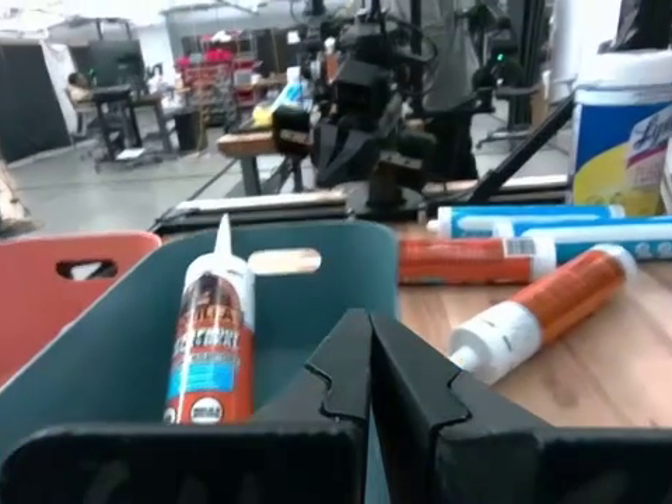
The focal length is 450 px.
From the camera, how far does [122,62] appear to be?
16.503 feet

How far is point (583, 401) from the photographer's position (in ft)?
1.111

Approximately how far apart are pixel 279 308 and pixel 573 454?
14.95 inches

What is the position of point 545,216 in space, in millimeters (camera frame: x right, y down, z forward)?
(266, -45, 575)

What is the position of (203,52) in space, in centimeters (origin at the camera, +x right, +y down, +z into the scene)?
(-143.8, -216.6, 490.8)

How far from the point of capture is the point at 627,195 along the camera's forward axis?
23.55 inches

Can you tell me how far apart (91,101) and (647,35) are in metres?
5.693

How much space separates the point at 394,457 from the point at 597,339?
15.65 inches

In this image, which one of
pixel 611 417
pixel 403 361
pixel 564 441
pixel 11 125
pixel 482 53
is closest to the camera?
pixel 564 441

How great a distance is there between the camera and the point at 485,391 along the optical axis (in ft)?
0.221

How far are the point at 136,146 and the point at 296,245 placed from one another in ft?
18.234

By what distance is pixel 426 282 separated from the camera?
52.8 cm

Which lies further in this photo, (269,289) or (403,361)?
(269,289)

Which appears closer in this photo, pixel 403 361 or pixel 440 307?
pixel 403 361

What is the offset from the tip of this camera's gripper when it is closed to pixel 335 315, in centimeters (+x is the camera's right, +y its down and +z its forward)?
(-1.1, 3.7, 29.4)

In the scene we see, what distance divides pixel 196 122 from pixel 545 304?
208.83 inches

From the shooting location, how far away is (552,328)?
38.4cm

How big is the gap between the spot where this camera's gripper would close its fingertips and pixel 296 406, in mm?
50

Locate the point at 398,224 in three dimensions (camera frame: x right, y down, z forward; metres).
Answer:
(0.098, -0.043, 0.719)

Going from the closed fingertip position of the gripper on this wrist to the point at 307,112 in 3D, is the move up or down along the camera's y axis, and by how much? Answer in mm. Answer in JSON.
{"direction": "up", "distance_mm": 185}

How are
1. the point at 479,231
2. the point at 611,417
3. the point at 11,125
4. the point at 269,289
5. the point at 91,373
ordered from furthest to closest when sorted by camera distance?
the point at 11,125
the point at 479,231
the point at 269,289
the point at 611,417
the point at 91,373

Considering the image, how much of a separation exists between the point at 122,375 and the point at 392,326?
0.834 ft

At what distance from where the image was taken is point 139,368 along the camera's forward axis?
0.308 metres

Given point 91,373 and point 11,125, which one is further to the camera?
point 11,125

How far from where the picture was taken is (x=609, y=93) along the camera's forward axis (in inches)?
21.99

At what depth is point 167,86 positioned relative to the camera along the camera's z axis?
508.6 centimetres

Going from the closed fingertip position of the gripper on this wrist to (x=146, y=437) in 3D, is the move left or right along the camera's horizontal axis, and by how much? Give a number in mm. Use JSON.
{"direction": "left", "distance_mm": 24}
